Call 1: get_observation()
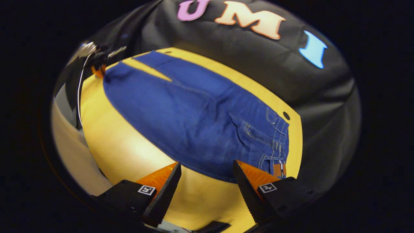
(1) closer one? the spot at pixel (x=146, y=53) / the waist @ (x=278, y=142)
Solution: The waist @ (x=278, y=142)
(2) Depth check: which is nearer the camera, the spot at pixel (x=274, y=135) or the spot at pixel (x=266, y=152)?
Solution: The spot at pixel (x=266, y=152)
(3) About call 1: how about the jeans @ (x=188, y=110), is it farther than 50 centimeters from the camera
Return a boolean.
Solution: False
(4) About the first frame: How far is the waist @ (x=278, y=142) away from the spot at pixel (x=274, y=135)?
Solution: About 2.9 centimeters
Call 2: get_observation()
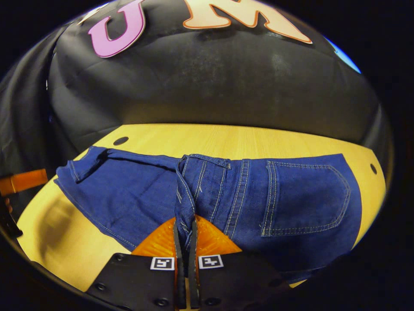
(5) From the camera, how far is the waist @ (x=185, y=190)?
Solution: About 15.4 centimeters
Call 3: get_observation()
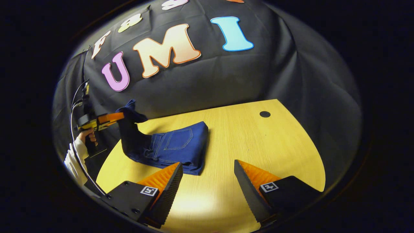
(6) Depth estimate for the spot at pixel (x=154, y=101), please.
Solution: About 58.8 centimeters
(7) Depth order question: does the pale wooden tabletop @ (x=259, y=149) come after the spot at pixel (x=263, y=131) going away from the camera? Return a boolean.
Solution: False
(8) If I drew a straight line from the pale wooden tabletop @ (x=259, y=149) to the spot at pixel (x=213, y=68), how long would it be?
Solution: About 45.9 centimeters
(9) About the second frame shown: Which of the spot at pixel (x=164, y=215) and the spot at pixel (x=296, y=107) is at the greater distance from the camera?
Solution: The spot at pixel (x=296, y=107)
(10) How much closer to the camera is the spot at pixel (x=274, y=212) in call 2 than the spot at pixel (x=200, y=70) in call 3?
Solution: 34.6 centimeters
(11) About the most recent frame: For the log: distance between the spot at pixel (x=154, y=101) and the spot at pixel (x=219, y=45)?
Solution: About 53.1 centimeters
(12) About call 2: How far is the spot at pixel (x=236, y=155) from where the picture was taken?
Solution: About 27.2 centimeters
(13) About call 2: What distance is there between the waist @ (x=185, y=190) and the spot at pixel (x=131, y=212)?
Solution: About 9.1 centimeters
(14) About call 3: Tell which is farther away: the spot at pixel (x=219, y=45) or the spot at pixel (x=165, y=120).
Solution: The spot at pixel (x=165, y=120)
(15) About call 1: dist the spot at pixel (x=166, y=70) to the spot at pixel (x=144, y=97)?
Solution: About 18.5 centimeters
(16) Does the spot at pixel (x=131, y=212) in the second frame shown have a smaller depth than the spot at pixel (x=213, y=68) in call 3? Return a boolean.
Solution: True
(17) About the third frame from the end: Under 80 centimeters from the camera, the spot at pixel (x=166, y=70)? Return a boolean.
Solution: True
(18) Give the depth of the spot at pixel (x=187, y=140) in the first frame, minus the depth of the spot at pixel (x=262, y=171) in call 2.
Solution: 3.5 centimeters
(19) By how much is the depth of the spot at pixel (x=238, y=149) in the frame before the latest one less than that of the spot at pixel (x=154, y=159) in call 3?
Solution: 6.5 centimeters
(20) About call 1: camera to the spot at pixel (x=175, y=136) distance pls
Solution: About 21.2 centimeters
